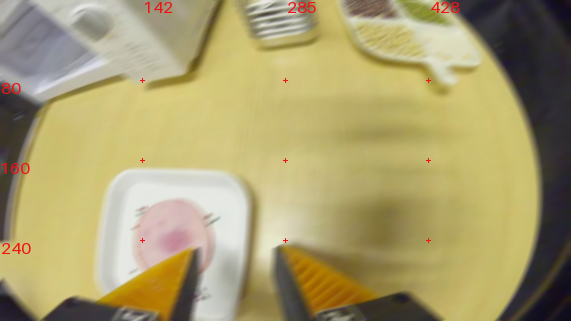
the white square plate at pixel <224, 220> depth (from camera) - 19 centimetres
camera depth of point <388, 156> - 19 centimetres
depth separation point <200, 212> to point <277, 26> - 5 centimetres
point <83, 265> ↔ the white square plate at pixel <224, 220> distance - 21 centimetres
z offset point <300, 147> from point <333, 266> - 4 centimetres
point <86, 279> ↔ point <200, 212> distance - 19 centimetres
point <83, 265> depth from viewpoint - 19 centimetres
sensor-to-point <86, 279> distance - 18 centimetres
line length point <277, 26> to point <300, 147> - 17 centimetres
